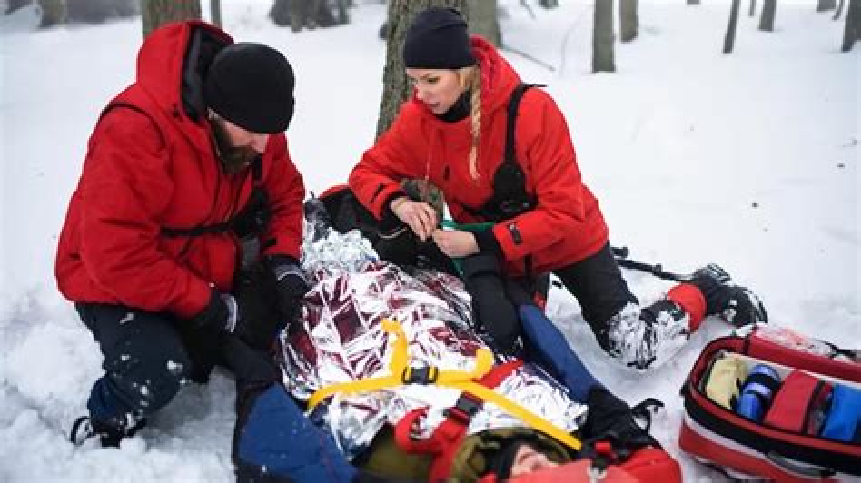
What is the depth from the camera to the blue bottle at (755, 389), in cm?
302.3
